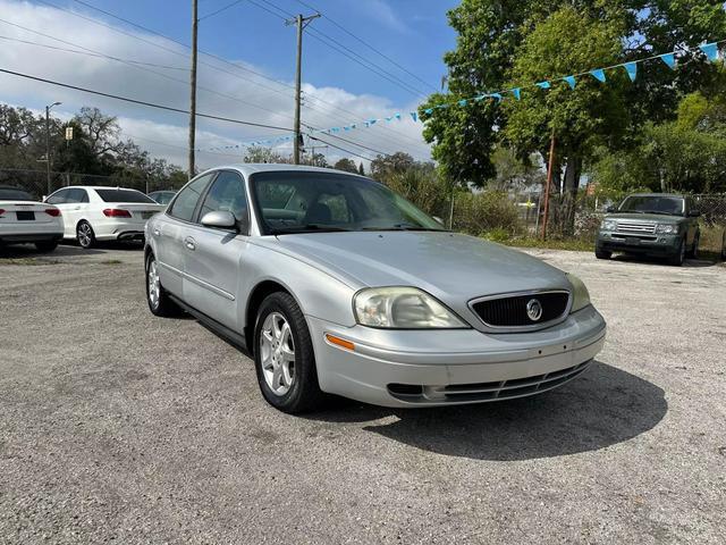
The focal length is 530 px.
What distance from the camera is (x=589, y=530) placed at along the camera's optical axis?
2.07 meters

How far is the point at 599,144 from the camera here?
17078 mm

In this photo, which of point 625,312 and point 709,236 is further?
point 709,236

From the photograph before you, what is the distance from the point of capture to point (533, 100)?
655 inches

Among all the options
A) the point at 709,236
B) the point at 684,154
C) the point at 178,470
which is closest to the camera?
the point at 178,470

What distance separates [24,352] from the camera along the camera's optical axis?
13.6 ft

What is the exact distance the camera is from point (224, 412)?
3.10 metres

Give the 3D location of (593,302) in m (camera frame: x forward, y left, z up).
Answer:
(6.82, -2.94, -0.38)

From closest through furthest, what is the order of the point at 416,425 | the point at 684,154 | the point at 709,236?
the point at 416,425
the point at 709,236
the point at 684,154

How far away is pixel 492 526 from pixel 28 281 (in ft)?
24.4

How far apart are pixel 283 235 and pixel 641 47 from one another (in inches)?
875

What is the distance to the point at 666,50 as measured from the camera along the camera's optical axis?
20281mm

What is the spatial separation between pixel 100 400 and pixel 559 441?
2662 mm

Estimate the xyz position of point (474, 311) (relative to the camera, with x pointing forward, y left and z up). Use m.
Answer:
(2.61, -0.55, -0.19)

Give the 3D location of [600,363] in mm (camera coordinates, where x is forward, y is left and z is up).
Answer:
(4184, -1859, -714)

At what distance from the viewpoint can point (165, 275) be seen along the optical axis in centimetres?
490

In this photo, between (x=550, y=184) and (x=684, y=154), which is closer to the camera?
(x=550, y=184)

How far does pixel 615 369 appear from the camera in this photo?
4.05 m

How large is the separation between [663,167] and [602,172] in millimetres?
3903

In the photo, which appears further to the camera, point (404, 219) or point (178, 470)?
point (404, 219)

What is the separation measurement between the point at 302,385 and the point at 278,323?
44cm

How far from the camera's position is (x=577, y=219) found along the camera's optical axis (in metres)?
16.8

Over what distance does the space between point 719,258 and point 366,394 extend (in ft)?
48.5
